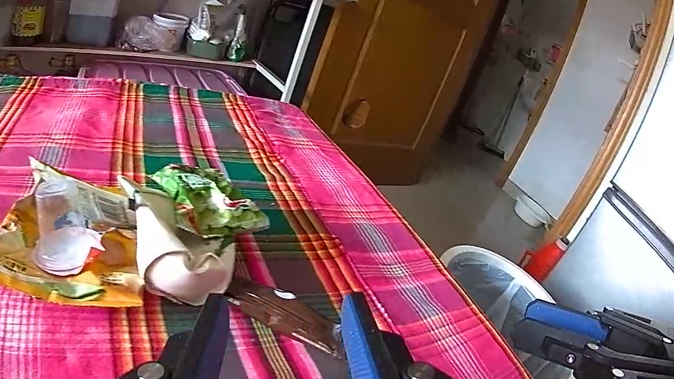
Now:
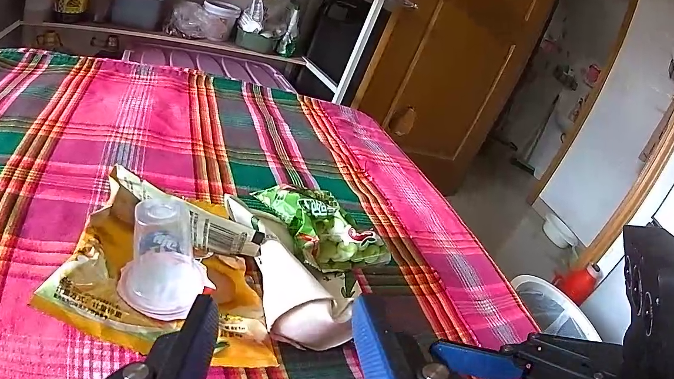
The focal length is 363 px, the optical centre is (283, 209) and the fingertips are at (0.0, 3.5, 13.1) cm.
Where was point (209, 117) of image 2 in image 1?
[133, 119]
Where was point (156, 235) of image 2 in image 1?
[69, 215]
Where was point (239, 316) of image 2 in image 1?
[122, 272]
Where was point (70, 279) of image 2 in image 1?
out of view
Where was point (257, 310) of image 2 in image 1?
[136, 267]
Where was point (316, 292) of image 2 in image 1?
[172, 246]
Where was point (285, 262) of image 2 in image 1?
[153, 224]
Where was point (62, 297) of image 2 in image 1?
out of view
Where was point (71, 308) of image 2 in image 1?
out of view
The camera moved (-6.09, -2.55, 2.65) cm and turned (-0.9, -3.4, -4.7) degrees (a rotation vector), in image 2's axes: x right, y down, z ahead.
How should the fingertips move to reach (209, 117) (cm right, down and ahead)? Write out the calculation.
In image 1: (133, 119)
Lens distortion: too large to triangulate
Estimated depth ≈ 34.7 cm
Right of the camera ≈ -7.3 cm
Down from the camera ≈ -9.1 cm
From the fingertips = (right, down, depth) − fingertips = (-7.3, -9.1, 34.7) − (0.0, 3.5, 13.1) = (-7.3, -12.6, 21.6) cm
Between the fingers? no
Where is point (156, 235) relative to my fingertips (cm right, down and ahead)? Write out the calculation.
In image 1: (69, 215)
Lens distortion: too large to triangulate
Estimated depth ≈ 15.0 cm
Right of the camera ≈ -5.5 cm
Down from the camera ≈ 1.1 cm
From the fingertips = (right, down, depth) − fingertips = (-5.5, 1.1, 15.0) − (0.0, 3.5, 13.1) = (-5.5, -2.4, 1.9) cm
Between the fingers? no
